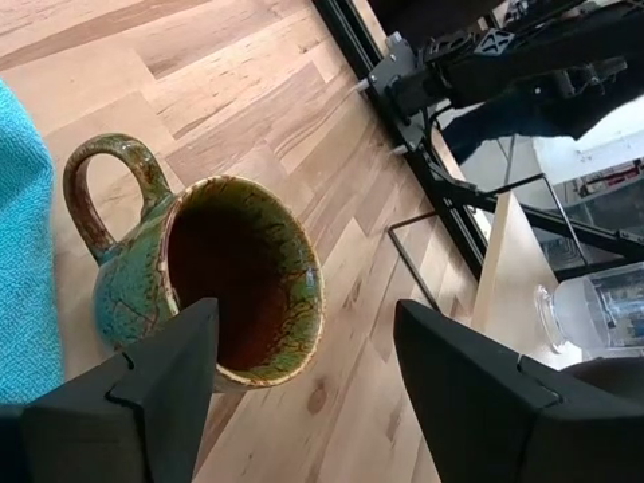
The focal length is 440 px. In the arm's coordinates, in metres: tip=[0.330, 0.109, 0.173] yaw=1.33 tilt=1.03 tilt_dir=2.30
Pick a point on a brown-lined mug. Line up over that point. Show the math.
Brown-lined mug: pixel (216, 243)
Going straight down, the gripper lands at: (52, 387)
Error right in the picture ≈ 0.055 m
Error up in the picture ≈ 0.082 m
Picture right, in the arm's axes = (cos(yaw), sin(yaw)) = (cos(1.33), sin(1.33)) = (0.238, 0.971)
Picture up, in the arm's axes = (-sin(yaw), cos(yaw)) = (-0.971, 0.238)
Move = error right · picture right + error up · picture up = 0.055 · (0.238, 0.971) + 0.082 · (-0.971, 0.238) = (-0.067, 0.073) m
New position = tip + move = (0.330, 0.109) + (-0.067, 0.073) = (0.263, 0.182) m
Length of the move = √((-0.067)² + 0.073²) = 0.099 m
Lined up to begin with (within 0.02 m)? 0.099 ≥ 0.02, so no
